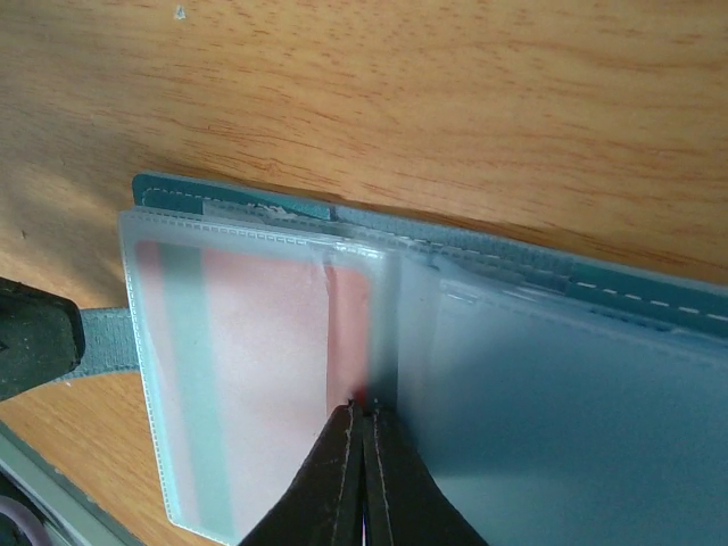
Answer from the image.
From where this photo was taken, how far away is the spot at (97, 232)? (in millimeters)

About 132 mm.

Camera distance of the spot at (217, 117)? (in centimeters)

About 9.5 cm.

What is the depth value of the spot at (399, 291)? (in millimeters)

About 79 mm.

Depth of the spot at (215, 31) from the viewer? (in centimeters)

About 8.8 cm.

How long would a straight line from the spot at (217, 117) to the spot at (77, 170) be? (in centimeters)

About 6.1 cm.

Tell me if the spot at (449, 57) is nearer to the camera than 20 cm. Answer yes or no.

Yes.

